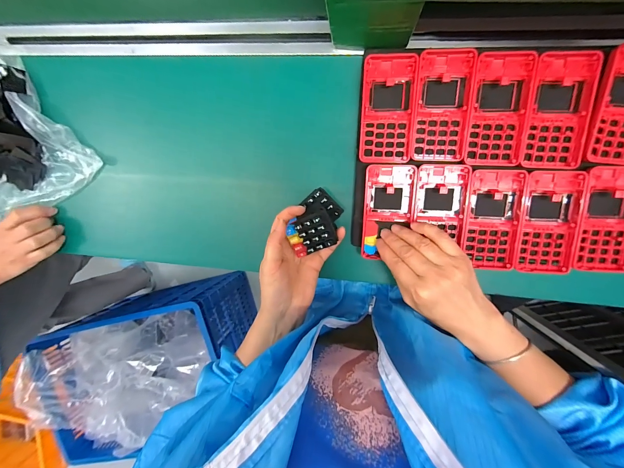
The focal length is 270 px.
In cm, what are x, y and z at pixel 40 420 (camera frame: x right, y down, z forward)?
(-95.0, 65.3, 95.2)

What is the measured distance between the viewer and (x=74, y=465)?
1019 millimetres

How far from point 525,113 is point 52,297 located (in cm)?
113.7

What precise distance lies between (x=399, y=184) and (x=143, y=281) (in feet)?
4.196

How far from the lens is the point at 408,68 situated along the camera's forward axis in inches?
12.63

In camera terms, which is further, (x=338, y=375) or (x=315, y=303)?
(x=315, y=303)

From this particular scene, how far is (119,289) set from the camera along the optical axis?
1.137 meters

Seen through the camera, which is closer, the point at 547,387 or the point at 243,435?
the point at 243,435

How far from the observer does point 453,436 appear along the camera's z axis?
8.36 inches

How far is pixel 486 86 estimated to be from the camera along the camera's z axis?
324 mm

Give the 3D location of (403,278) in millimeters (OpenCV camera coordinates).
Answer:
(104, 51, 310)

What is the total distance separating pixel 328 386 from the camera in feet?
0.840

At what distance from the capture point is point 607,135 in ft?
1.023

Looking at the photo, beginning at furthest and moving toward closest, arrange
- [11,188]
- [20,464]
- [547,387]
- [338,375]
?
1. [20,464]
2. [11,188]
3. [547,387]
4. [338,375]

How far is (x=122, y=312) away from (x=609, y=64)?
1.514m

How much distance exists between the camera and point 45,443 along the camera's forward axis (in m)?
1.013

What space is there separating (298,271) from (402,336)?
0.145 metres

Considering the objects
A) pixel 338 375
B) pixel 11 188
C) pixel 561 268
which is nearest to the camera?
pixel 338 375

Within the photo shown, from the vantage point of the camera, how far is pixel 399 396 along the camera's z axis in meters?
0.227

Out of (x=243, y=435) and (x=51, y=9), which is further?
(x=51, y=9)

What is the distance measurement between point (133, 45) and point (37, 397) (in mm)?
1184

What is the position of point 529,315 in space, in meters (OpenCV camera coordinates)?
(0.620, 0.234, 0.775)

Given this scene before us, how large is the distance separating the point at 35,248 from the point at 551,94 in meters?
0.732
